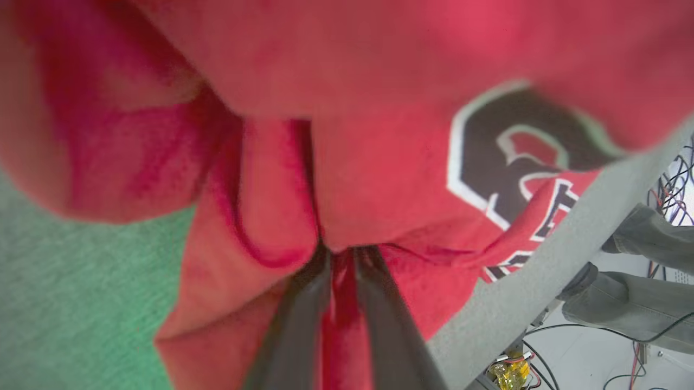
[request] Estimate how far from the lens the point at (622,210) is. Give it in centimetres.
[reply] 20.0
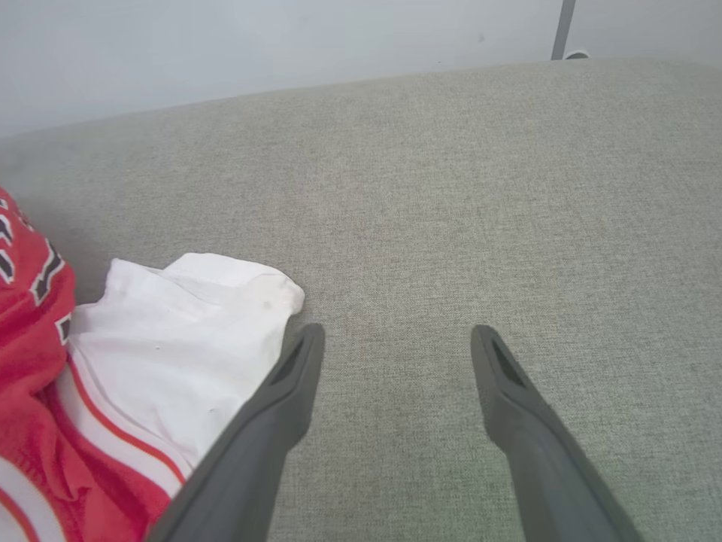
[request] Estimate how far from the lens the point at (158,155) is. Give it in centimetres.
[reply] 30.9
